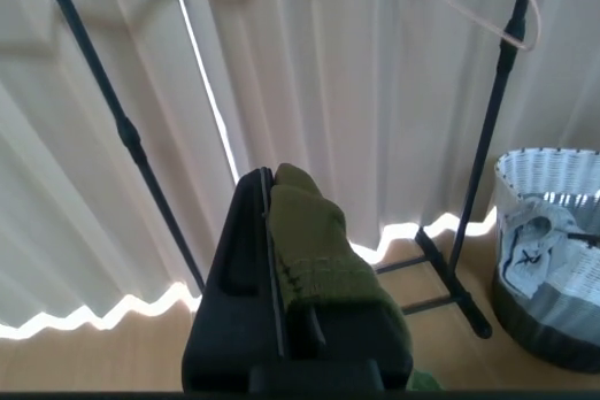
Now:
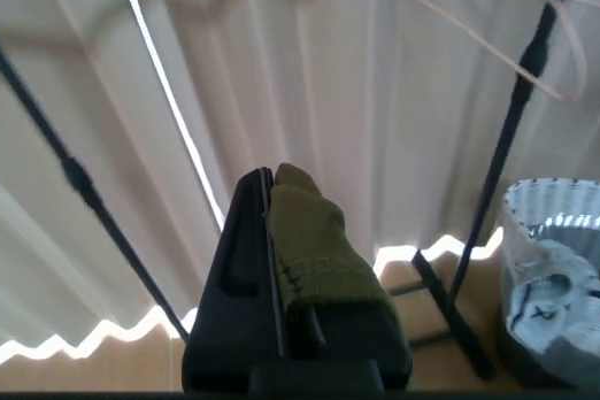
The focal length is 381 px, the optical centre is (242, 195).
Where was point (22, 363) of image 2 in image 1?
[51, 335]
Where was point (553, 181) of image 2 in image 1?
[539, 151]
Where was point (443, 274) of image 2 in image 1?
[444, 248]
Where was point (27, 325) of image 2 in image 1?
[58, 294]
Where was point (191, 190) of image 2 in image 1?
[215, 161]
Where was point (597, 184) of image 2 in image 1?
[577, 152]
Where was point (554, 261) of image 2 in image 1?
[537, 208]
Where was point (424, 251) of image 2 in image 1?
[426, 228]
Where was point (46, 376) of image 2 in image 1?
[73, 348]
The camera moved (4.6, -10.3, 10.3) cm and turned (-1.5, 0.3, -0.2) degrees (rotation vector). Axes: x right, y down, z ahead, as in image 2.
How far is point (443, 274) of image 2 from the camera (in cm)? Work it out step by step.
Same point in image 1: (444, 248)
Lens distortion: small
With the camera's turn undone = (444, 248) rotated by (1.5, -0.3, 0.2) degrees = (441, 238)
Shift in y = 238 - 274 = -36 px
Pixels from centre = 238 - 195 = 43 px
Depth = (focal length * move down - pixels from centre * move ahead) / shift = (381 * (-10.3) - 43 * 10.3) / (-36) = (-3924.3 - 442.9) / (-36) = -4367.2 / (-36) = 121.3 cm
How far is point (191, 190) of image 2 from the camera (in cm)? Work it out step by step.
Same point in image 1: (215, 161)
Lens distortion: small
With the camera's turn undone = (215, 161) rotated by (1.5, -0.3, 0.2) degrees = (213, 151)
Shift in y = 151 - 190 = -39 px
Pixels from centre = 151 - 195 = -44 px
Depth = (focal length * move down - pixels from centre * move ahead) / shift = (381 * (-10.3) - (-44) * 10.3) / (-39) = (-3924.3 - (-453.2)) / (-39) = -3471.1 / (-39) = 89.0 cm
